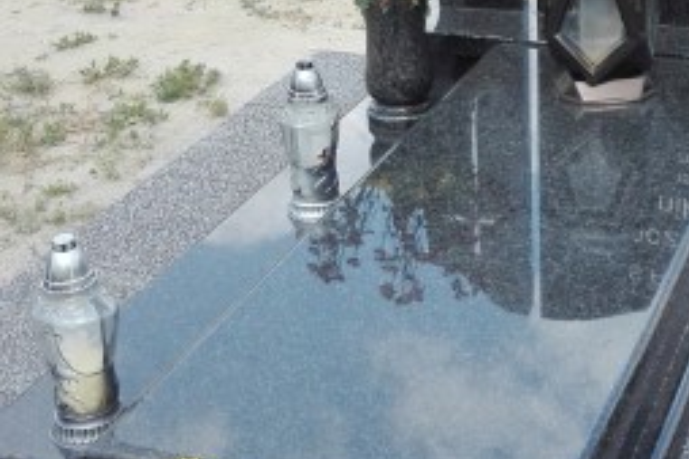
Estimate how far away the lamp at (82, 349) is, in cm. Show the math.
Edges: (61, 233), (97, 433)
True span ≈ 28.8 cm
Span in pixels = sqrt((97 - 61)^2 + (433 - 233)^2) = 203 px
Focal length ≈ 1240 px
Depth = focal length * true span / span in pixels = 1240 * 28.8 / 203 = 175.9 cm
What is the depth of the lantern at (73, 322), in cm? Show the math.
Edges: (62, 231), (99, 430)
True span ≈ 28.6 cm
Span in pixels = sqrt((99 - 62)^2 + (430 - 231)^2) = 202 px
Depth = focal length * true span / span in pixels = 1240 * 28.6 / 202 = 175.6 cm
